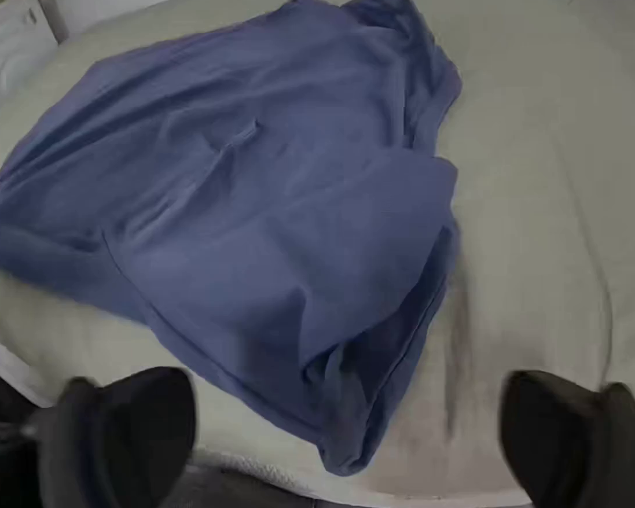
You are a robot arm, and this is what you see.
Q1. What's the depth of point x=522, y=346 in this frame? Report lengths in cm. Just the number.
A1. 14.1

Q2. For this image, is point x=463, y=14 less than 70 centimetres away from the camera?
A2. Yes.

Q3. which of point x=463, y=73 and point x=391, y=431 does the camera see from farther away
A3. point x=463, y=73

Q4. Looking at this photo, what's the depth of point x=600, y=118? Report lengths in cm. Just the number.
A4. 20.6

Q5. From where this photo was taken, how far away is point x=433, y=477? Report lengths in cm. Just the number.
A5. 13.0

